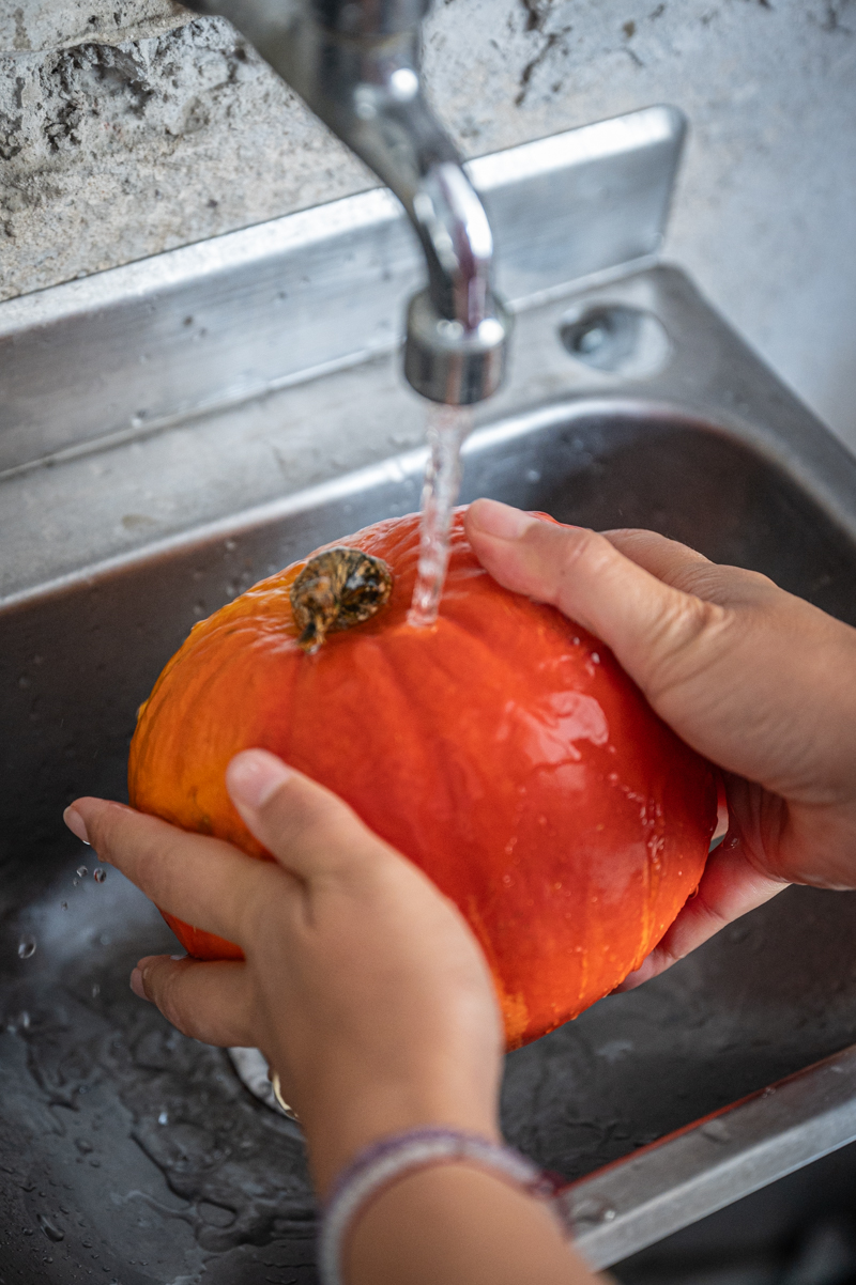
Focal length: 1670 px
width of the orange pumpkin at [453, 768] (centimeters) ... 16.5
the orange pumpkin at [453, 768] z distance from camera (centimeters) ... 47.9
